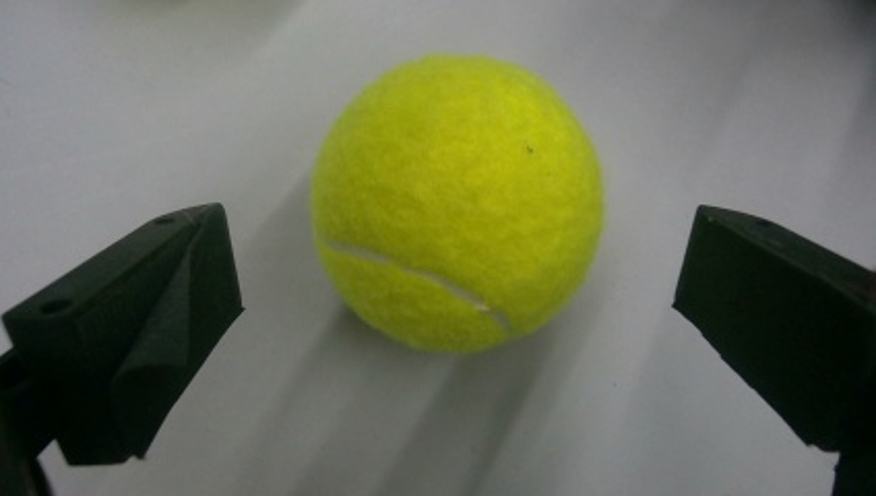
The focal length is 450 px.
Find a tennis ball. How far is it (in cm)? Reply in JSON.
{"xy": [457, 184], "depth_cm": 7.4}
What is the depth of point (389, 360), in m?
0.12
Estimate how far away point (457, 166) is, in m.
0.07
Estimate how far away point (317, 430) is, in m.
0.12
